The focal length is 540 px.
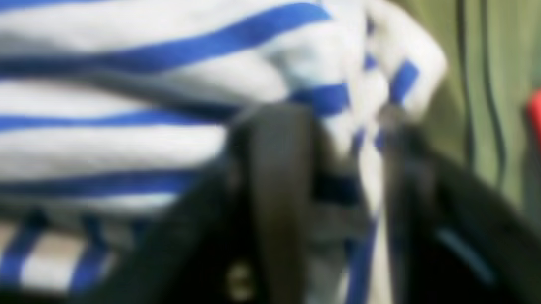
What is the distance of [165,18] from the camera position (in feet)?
0.418

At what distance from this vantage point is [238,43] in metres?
0.124

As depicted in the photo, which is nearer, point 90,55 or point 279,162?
point 279,162

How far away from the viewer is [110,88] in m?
0.133

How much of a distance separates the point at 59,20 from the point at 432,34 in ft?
0.320

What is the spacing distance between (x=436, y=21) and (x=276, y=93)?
6.5cm

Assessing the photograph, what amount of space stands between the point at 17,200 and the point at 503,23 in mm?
138

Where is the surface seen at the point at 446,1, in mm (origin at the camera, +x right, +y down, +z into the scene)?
(52, -45, 159)

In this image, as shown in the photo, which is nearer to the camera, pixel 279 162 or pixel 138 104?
pixel 279 162

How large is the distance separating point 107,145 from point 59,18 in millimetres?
30

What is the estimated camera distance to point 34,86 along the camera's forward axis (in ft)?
0.444

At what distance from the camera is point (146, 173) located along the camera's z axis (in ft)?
0.421

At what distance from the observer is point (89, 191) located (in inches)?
5.16

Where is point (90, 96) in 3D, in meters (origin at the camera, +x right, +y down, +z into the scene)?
(-0.041, -0.012, 0.133)

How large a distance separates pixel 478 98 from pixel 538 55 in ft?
0.072

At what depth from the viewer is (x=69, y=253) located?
13.8cm

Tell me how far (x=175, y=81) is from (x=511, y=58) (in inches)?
3.72

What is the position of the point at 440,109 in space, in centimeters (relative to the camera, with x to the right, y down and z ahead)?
(4.9, -1.2, 15.2)

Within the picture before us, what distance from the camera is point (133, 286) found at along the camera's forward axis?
7.4 cm

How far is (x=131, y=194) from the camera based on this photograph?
0.129m
